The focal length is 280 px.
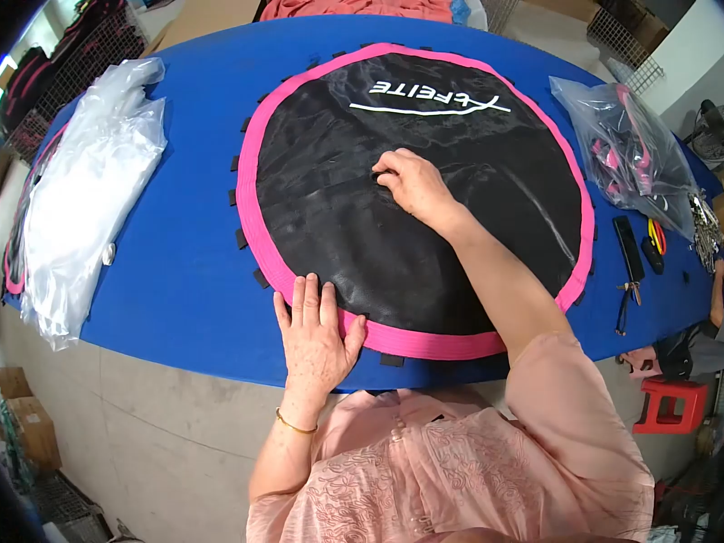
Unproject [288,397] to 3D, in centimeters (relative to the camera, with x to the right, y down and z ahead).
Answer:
(-10.2, 17.3, 34.6)

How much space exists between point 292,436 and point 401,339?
0.210 metres

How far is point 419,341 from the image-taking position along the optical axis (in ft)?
1.256

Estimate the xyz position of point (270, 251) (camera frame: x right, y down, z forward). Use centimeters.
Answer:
(-14.3, -3.1, 41.9)

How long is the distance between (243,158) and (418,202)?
1.073 ft

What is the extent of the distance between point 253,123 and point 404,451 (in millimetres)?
576

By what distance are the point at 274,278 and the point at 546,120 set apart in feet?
2.334

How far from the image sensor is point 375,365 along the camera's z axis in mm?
389

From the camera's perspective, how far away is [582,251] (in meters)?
0.422

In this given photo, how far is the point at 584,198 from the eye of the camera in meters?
0.448

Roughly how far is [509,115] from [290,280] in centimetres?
58.4

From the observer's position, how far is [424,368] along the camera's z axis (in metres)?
0.399

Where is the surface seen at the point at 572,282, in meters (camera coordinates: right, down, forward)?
(0.390, 0.022, 0.411)

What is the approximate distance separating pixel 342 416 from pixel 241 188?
424 millimetres

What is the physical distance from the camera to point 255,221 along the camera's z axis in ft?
1.407

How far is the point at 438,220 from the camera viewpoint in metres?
0.364

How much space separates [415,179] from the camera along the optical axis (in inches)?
14.62

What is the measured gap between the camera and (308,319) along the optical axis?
1.206 feet
